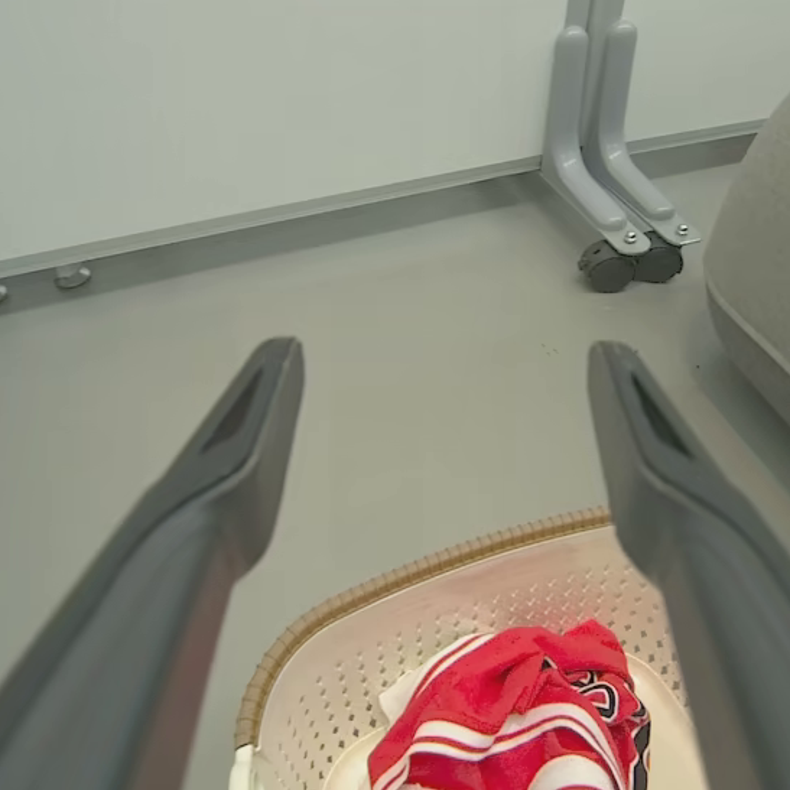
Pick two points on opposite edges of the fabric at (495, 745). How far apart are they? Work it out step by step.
Actual span ≈ 16.4 cm
Edge pixels: (376, 745), (646, 745)
Span in pixels = 646 − 376 = 270 px
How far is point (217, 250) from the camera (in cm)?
86.3
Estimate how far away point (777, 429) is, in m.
0.673
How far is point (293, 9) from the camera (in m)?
0.671
